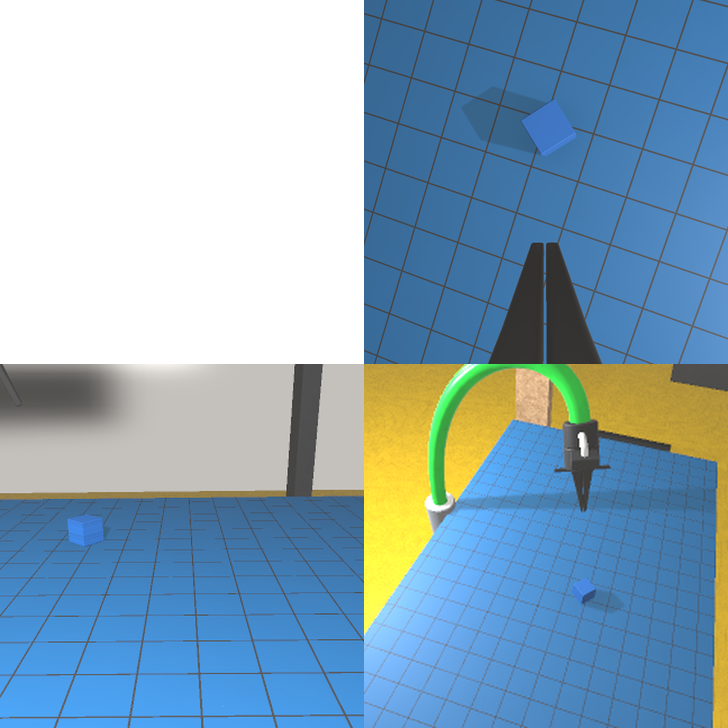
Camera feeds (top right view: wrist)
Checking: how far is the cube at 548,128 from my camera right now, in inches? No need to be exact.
13 inches
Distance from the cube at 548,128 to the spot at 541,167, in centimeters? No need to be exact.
6 centimeters
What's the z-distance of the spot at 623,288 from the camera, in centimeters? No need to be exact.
38 centimeters
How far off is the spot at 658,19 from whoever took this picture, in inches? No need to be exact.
14 inches
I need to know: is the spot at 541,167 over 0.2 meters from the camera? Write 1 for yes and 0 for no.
1
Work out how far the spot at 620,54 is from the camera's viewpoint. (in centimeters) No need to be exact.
37 centimeters
